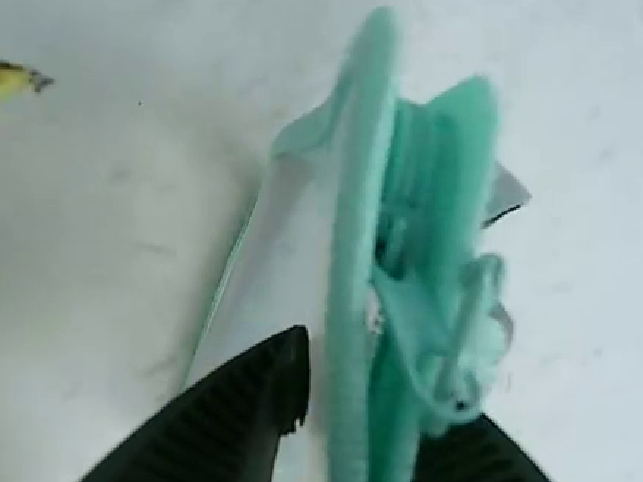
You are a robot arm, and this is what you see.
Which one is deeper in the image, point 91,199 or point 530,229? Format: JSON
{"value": "point 530,229"}
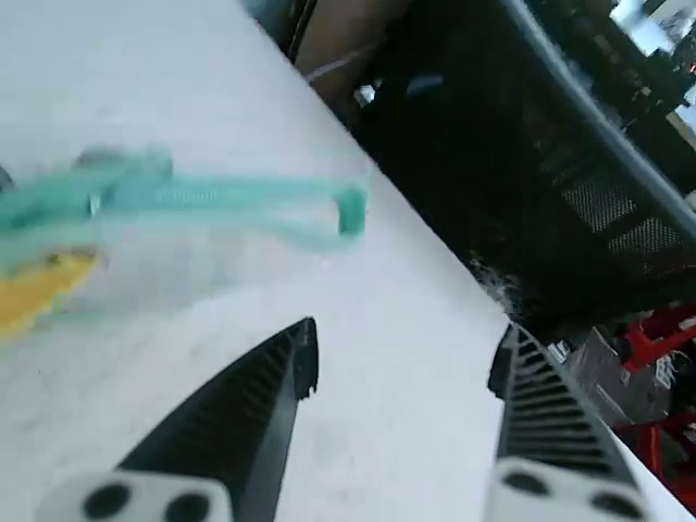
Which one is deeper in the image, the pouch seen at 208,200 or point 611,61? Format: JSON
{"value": "point 611,61"}
